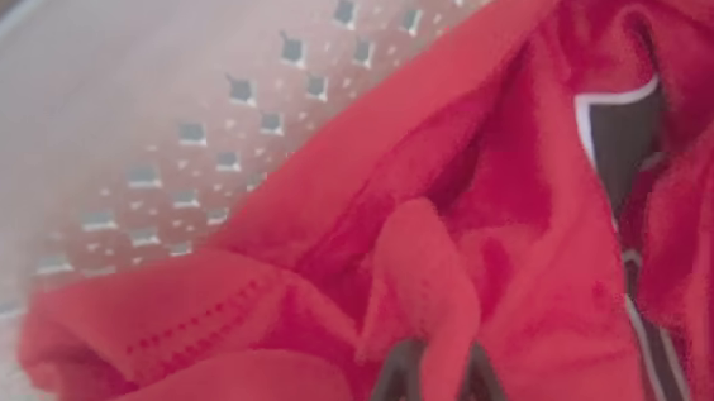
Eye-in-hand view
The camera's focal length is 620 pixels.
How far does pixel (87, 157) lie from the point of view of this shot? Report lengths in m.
0.138m.
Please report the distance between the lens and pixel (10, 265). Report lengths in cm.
14.4cm.
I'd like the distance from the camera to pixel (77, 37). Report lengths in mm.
120mm.
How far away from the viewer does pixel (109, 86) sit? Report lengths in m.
0.130m.
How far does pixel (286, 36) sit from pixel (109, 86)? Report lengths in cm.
3.8cm.
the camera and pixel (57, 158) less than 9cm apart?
Nope.
